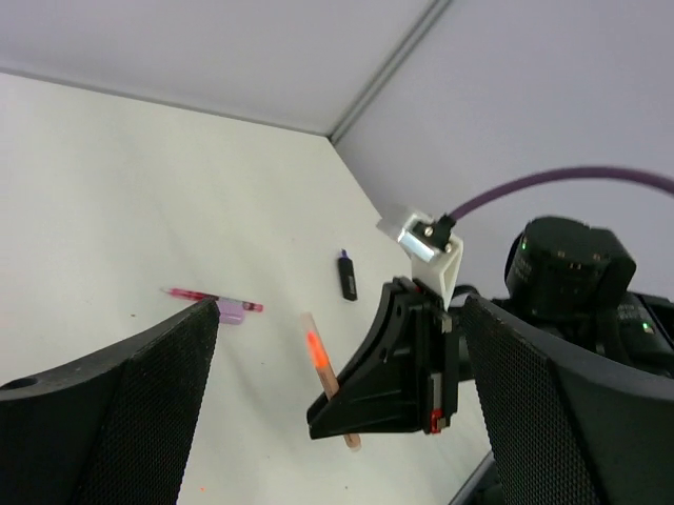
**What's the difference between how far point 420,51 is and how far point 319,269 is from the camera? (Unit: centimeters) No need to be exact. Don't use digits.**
twenty-one centimetres

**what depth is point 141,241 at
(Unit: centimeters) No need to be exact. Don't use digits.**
forty-seven centimetres

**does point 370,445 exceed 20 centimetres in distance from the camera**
yes

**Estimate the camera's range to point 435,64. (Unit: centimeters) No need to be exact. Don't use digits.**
eighty-four centimetres

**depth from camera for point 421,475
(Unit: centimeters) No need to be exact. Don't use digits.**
fifty-two centimetres

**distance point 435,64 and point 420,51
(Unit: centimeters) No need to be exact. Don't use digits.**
five centimetres

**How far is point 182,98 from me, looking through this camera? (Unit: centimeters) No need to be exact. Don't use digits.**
seventy centimetres

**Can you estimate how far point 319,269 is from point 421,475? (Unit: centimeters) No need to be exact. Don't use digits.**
thirty-one centimetres

